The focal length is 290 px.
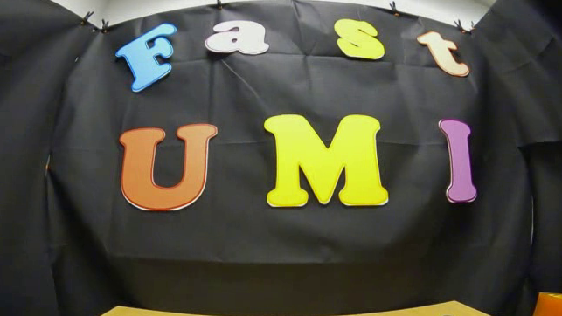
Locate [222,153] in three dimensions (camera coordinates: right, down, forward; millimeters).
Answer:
(-166, -18, 785)

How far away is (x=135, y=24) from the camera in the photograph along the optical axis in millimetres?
967

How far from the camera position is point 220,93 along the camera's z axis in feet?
2.83

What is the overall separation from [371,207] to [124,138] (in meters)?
0.78

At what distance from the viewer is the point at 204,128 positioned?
806mm

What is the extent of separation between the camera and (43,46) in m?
0.66

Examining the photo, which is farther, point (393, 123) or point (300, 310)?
point (393, 123)

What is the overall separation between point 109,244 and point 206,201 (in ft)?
1.04

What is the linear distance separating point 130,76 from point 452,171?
116.4 cm

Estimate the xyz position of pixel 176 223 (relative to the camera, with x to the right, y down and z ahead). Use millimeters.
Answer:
(-283, 196, 689)

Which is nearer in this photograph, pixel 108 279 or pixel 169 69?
pixel 108 279

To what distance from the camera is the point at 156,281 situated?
62.2 cm

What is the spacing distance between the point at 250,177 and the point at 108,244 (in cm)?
46.1

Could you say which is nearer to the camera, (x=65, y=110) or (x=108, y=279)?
(x=108, y=279)

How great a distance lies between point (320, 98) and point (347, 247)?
20.59 inches

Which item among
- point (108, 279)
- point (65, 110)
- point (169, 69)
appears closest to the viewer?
point (108, 279)

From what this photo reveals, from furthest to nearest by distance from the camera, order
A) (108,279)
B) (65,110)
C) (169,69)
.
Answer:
(169,69)
(65,110)
(108,279)

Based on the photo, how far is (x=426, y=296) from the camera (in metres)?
0.71

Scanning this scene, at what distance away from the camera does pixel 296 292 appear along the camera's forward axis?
26.43 inches

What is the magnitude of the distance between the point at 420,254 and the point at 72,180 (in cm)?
108.7

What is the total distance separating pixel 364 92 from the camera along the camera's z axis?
0.92 m

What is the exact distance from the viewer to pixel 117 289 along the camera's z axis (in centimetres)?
60.1

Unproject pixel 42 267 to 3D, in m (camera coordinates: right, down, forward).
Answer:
(-0.648, 0.307, 0.489)
